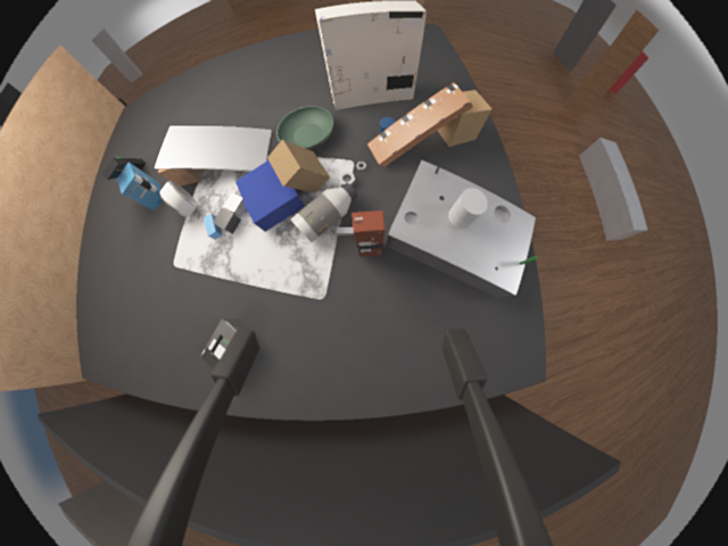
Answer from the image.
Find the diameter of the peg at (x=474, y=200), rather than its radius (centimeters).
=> 4
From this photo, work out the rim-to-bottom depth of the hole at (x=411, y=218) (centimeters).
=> 1
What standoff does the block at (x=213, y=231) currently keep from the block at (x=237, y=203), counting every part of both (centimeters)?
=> 3
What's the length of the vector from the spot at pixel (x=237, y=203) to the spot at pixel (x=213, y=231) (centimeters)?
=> 7
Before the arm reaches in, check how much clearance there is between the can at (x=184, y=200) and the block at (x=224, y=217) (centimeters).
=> 7
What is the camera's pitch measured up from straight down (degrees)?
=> 9
